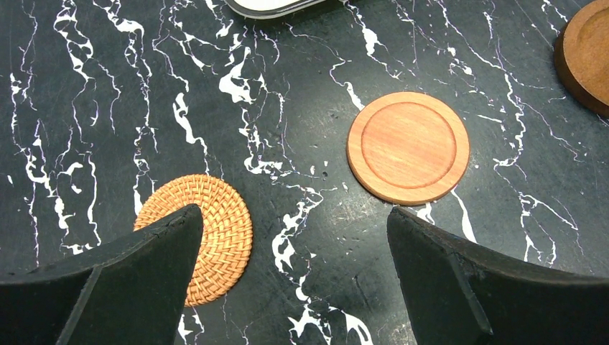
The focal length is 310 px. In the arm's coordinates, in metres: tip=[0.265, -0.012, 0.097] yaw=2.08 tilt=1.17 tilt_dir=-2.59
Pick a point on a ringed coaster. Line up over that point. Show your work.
Ringed coaster: at (406, 140)
Spot straight below the gripper: (308, 232)
Gap right in the picture ≈ 0.076 m
Gap up in the picture ≈ 0.067 m
Picture right, in the arm's axes = (cos(yaw), sin(yaw)) = (cos(2.08), sin(2.08)) = (-0.487, 0.873)
Picture up, in the arm's axes = (-sin(yaw), cos(yaw)) = (-0.873, -0.487)
Move = gap right × picture right + gap up × picture up = 0.076 × (-0.487, 0.873) + 0.067 × (-0.873, -0.487) = (-0.096, 0.034) m
Goal = tip + move = (0.265, -0.012) + (-0.096, 0.034) = (0.169, 0.022) m
Distance to move = √((-0.096)² + 0.034²) = 0.102 m
Already lined up (within 0.02 m)? 0.102 ≥ 0.02, so no
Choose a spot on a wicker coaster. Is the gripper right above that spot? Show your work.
Wicker coaster: at (200, 190)
Spot straight below the gripper: (308, 232)
Gap right in the picture ≈ -0.085 m
Gap up in the picture ≈ 0.035 m
Picture right, in the arm's axes = (cos(yaw), sin(yaw)) = (cos(2.08), sin(2.08)) = (-0.487, 0.873)
Picture up, in the arm's axes = (-sin(yaw), cos(yaw)) = (-0.873, -0.487)
Move = gap right × picture right + gap up × picture up = -0.085 × (-0.487, 0.873) + 0.035 × (-0.873, -0.487) = (0.011, -0.091) m
Goal = tip + move = (0.265, -0.012) + (0.011, -0.091) = (0.276, -0.103) m
Distance to move = √(0.011² + (-0.091)²) = 0.092 m
Lined up (within 0.02 m)? 0.092 ≥ 0.02, so no
